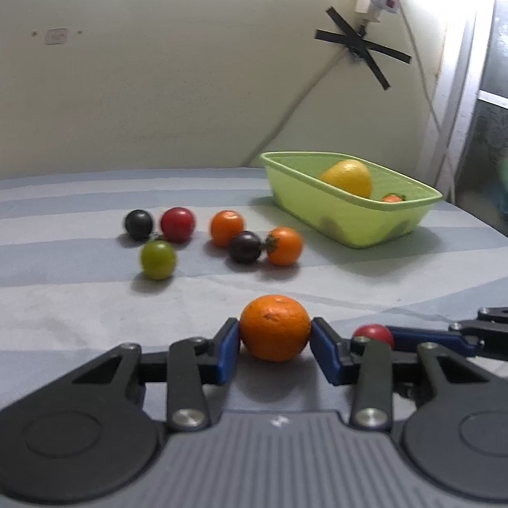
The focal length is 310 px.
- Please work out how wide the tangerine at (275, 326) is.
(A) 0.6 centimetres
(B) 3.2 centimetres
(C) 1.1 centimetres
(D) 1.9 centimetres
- (B) 3.2 centimetres
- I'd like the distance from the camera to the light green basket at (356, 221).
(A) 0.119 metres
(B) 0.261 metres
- (B) 0.261 metres
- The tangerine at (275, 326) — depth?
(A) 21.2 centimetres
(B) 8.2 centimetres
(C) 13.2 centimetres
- (C) 13.2 centimetres
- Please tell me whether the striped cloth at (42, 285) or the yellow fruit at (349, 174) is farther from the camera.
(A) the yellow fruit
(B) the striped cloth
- (A) the yellow fruit
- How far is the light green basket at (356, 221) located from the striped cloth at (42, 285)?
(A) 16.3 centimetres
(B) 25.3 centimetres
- (B) 25.3 centimetres
